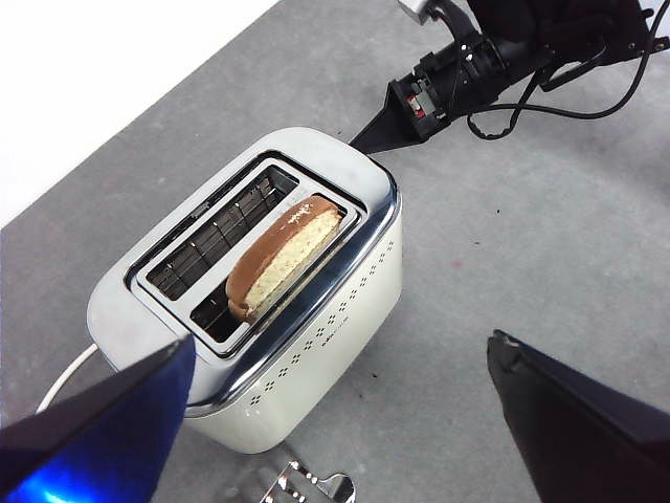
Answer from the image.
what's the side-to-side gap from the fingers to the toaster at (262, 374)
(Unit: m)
left by 0.055 m
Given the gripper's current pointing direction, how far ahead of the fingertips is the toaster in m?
0.161 m
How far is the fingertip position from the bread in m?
0.196 m
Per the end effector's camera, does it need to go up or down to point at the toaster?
down
